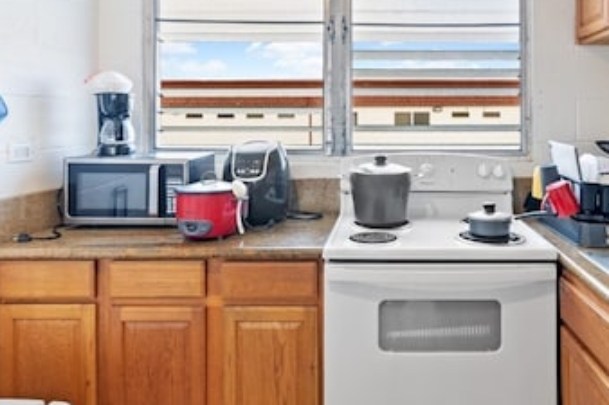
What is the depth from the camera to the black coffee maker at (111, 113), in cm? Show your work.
Edge pixels: (108, 70), (116, 156)
Actual size parallel to the image plane ≈ 34.8 cm
Size in the image = sqrt((116 - 108)^2 + (156 - 70)^2) = 86 px
Focal length ≈ 540 px
Depth = focal length * actual size / size in the image = 540 * 34.8 / 86 = 218.5 cm
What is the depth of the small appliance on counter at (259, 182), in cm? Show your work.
Edge pixels: (257, 141), (257, 226)
Actual size parallel to the image plane ≈ 33.4 cm
Size in the image = 226 - 141 = 85 px
Depth = focal length * actual size / size in the image = 540 * 33.4 / 85 = 212.2 cm
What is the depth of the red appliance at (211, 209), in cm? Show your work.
Edge pixels: (174, 206), (246, 206)
Actual size parallel to the image plane ≈ 24.6 cm
Size in the image = 246 - 174 = 72 px
Depth = focal length * actual size / size in the image = 540 * 24.6 / 72 = 184.5 cm
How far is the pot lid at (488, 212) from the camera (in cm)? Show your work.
Edge pixels: (465, 217), (512, 217)
Actual size parallel to the image plane ≈ 16.1 cm
Size in the image = 512 - 465 = 47 px
Depth = focal length * actual size / size in the image = 540 * 16.1 / 47 = 185.0 cm
